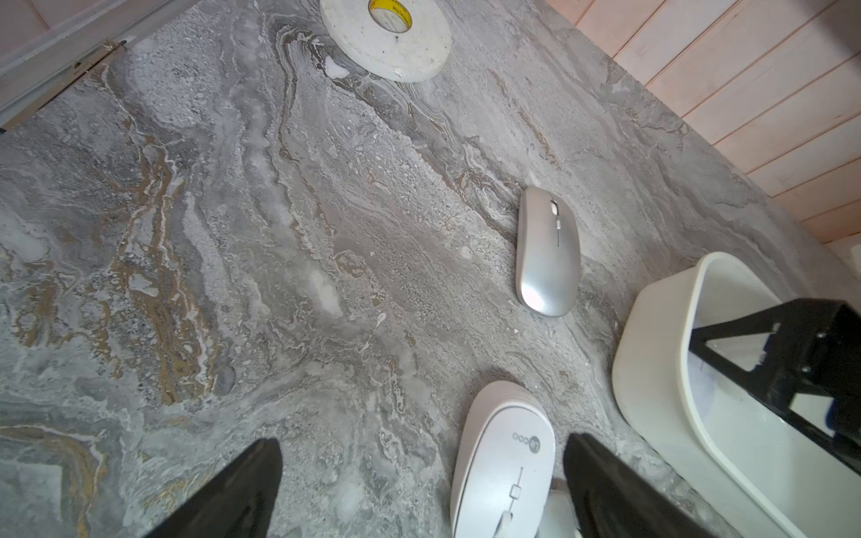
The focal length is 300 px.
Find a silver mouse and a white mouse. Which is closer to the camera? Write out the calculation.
Silver mouse: at (548, 240), depth ≈ 24.3 cm
White mouse: at (506, 454), depth ≈ 17.6 cm
Comparison: 17.6 < 24.3
Closer to the camera: white mouse
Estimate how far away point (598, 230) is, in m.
0.30
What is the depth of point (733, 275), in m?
0.25
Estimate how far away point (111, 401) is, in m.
0.15
